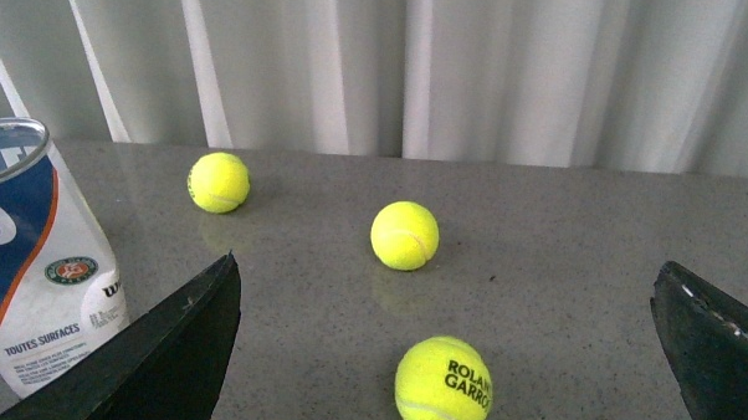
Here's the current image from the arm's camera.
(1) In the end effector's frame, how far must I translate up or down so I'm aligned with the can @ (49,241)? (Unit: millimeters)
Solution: 101 down
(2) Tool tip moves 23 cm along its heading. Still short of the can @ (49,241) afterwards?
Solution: No.
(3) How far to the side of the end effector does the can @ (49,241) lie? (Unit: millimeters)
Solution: 198 to the left
